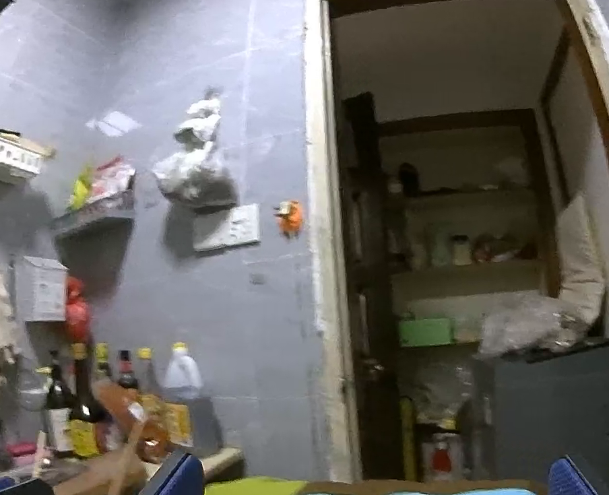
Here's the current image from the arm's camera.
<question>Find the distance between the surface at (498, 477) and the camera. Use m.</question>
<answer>0.950 metres.</answer>
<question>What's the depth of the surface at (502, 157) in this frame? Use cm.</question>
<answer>202.0 centimetres.</answer>
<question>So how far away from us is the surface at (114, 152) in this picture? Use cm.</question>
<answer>116.5 centimetres.</answer>
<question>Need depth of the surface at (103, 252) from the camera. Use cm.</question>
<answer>110.7 centimetres.</answer>
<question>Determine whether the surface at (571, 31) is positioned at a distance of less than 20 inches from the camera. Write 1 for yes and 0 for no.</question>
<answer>0</answer>
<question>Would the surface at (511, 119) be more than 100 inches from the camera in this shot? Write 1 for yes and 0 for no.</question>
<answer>0</answer>
